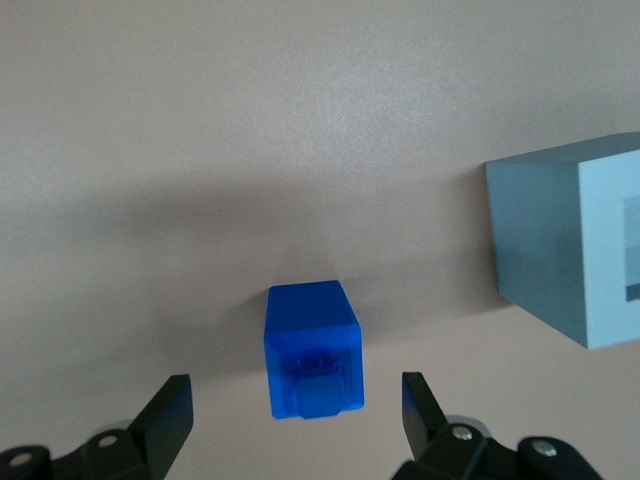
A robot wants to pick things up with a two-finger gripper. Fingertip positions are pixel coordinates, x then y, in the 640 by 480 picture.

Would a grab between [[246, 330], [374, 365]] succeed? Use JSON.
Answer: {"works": true}

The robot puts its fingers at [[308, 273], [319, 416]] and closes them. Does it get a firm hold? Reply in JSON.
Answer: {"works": true}

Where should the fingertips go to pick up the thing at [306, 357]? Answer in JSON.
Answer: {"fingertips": [[247, 357], [375, 341]]}

